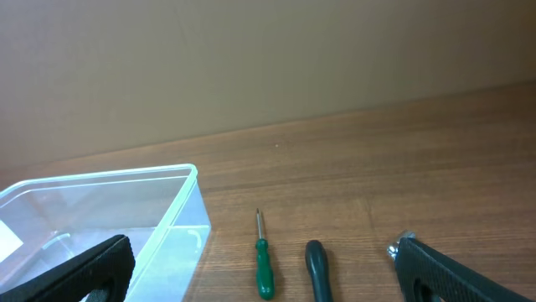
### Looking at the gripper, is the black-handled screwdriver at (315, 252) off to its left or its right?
Right

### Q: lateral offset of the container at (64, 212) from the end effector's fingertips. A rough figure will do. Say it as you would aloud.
Left thirty-one centimetres

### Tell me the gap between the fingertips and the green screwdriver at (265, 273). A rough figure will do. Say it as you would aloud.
Twenty-one centimetres

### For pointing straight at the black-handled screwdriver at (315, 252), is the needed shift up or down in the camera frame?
Down

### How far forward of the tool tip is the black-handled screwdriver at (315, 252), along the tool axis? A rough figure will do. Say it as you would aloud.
Fifteen centimetres

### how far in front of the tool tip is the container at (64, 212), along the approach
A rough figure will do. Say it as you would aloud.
Twenty-six centimetres

